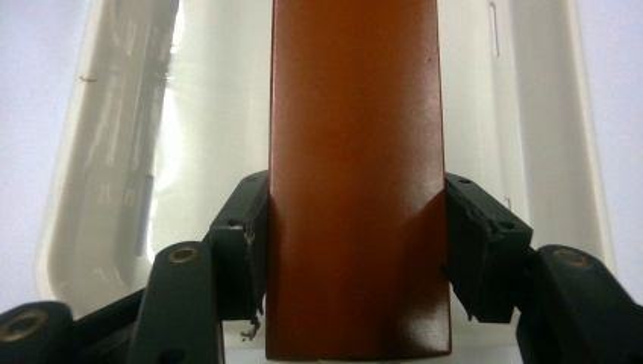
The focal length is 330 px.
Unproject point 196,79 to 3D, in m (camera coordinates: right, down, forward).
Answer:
(-0.059, -0.048, 0.156)

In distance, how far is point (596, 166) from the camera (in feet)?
0.448

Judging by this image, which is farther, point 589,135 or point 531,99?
point 531,99

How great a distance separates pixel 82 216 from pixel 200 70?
8.2 centimetres

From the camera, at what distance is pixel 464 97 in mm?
175

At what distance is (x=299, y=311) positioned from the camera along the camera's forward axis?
7.4 cm

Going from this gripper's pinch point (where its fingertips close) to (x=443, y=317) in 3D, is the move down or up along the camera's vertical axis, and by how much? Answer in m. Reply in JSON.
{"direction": "down", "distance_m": 0.024}

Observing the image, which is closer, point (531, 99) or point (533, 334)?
point (533, 334)

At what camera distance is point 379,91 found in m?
0.080

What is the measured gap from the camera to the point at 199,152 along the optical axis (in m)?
0.150

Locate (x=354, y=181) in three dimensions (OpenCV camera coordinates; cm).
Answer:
(0.8, 0.0, 7.7)

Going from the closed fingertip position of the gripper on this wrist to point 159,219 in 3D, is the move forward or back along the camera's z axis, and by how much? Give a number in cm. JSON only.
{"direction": "forward", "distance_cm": 2.9}

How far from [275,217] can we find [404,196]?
0.100 feet

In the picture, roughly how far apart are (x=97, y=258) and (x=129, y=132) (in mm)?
53

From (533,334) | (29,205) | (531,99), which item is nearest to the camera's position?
(533,334)

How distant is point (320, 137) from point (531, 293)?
0.054m

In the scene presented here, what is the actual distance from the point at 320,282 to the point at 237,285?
19mm

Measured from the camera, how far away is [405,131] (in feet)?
0.260

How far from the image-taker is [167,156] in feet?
0.483

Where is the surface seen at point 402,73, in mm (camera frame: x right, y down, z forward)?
(20, -27, 81)

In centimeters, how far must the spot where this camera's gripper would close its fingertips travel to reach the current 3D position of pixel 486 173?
9.5

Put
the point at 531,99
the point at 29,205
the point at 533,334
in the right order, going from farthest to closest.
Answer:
the point at 531,99, the point at 29,205, the point at 533,334

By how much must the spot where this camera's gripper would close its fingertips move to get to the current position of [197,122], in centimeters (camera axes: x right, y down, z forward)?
(-6.6, -3.4, 4.0)

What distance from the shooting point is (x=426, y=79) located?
8.2 centimetres

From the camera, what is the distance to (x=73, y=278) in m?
0.114
